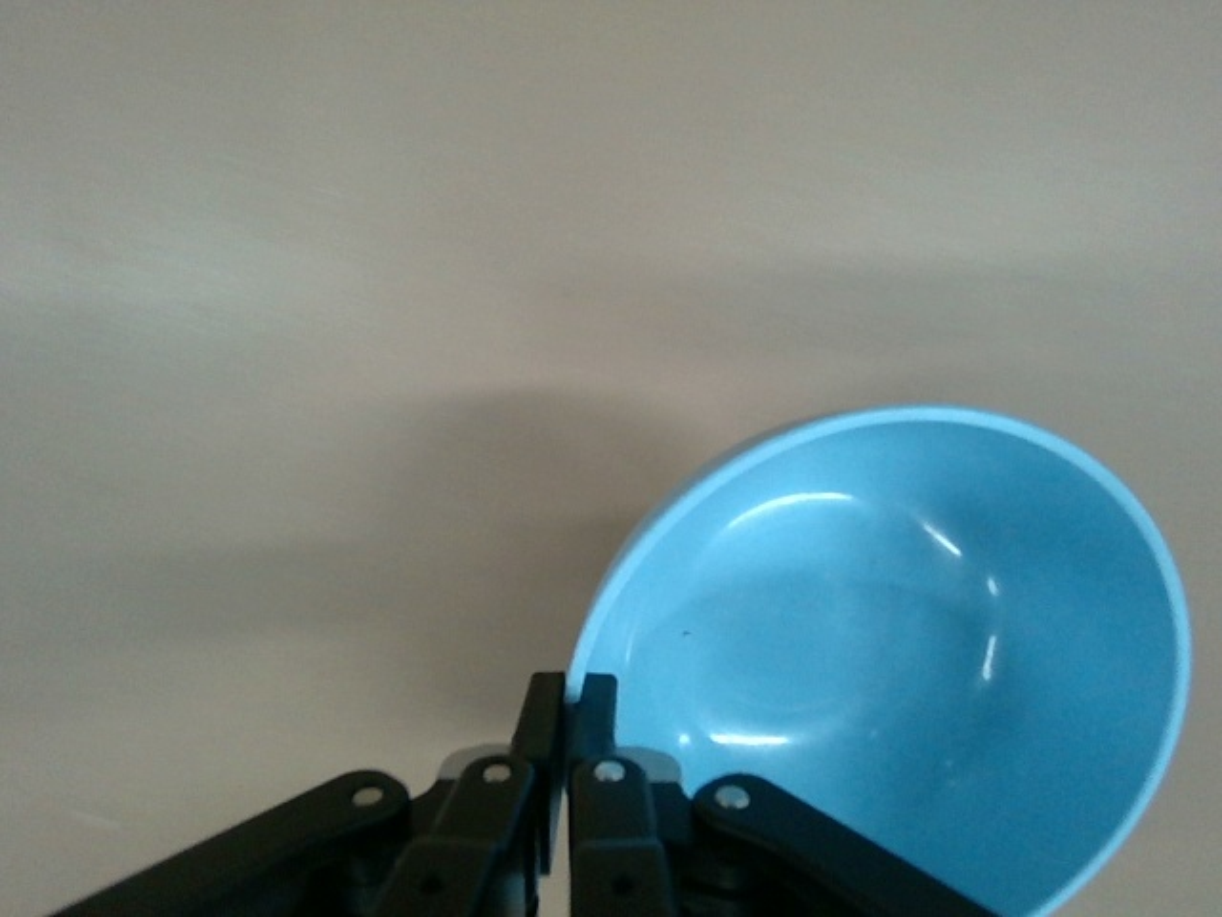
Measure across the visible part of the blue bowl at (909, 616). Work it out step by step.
Physical size ≈ 11.8 cm
Edges: (643, 524), (1176, 732)
Apparent size = sqrt((1176 - 643)^2 + (732 - 524)^2) = 572 px
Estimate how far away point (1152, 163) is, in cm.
27.1
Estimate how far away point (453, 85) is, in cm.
24.0
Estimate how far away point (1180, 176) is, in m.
0.273
